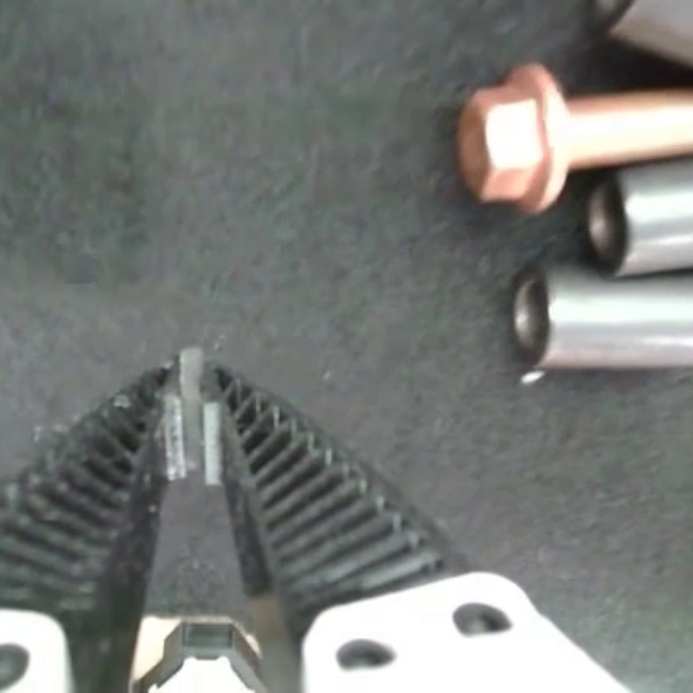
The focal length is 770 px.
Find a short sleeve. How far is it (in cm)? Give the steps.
Location: (634, 320)
Edges: (634, 280), (634, 367)
Span in the image = 367 - 280 = 87 px
True span ≈ 1.4 cm
Distance = focal length * true span / span in the image = 770 * 1.4 / 87 = 12.4 cm
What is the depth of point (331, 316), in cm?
13.2
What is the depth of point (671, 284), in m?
0.120
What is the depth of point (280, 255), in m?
0.127
